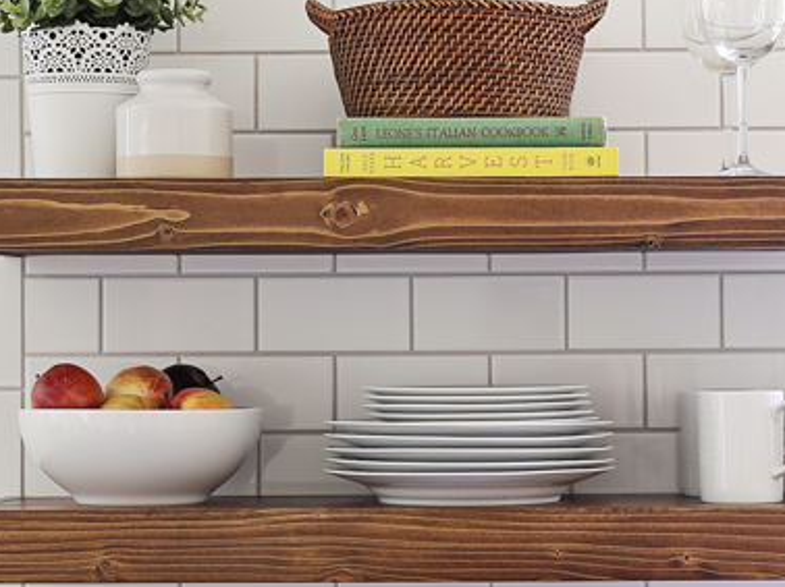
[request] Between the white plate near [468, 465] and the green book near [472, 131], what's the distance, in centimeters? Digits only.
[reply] 30.9
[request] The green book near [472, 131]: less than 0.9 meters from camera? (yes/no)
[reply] no
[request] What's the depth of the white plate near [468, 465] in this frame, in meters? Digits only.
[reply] 2.009
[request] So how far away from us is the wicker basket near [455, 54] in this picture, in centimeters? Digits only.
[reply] 201.5
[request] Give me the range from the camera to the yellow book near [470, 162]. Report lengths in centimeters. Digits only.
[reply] 200.1
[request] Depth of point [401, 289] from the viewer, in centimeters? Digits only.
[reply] 220.4
